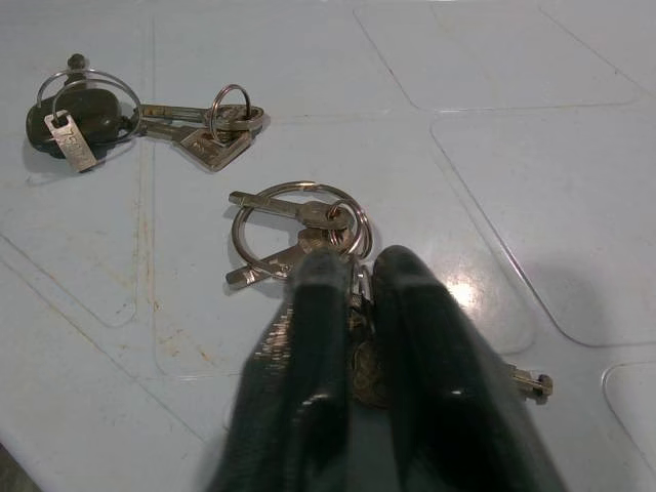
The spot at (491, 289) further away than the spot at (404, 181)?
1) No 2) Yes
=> 1)
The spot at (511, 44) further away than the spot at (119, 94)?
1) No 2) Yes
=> 2)
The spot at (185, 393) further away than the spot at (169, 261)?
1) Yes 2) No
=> 2)
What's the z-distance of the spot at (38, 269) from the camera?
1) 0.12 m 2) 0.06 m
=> 1)
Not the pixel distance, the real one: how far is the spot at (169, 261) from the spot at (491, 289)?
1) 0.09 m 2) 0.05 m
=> 1)
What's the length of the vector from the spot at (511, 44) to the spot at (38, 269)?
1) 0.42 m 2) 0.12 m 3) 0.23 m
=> 3)
